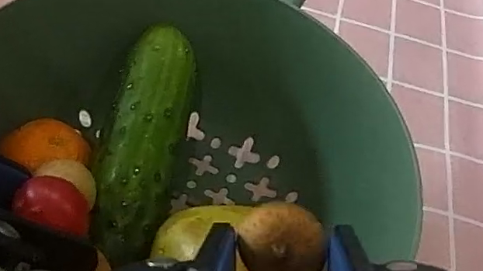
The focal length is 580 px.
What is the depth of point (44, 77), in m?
0.248
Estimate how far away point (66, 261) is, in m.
0.158
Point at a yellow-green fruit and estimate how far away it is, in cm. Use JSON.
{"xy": [178, 241], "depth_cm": 19.5}
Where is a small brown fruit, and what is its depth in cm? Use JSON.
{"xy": [282, 248], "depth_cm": 12.8}
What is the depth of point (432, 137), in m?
0.328
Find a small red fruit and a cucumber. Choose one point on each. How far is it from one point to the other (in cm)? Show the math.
Small red fruit: pixel (49, 202), depth ≈ 17.5 cm
Cucumber: pixel (144, 142), depth ≈ 22.5 cm
Difference across the image ≈ 2.6 cm
Depth difference = 22.5 - 17.5 = 5.0 cm
Straight-line distance = √(difference across the image² + depth difference²) = √(2.6² + 5.0²) = 5.6 cm
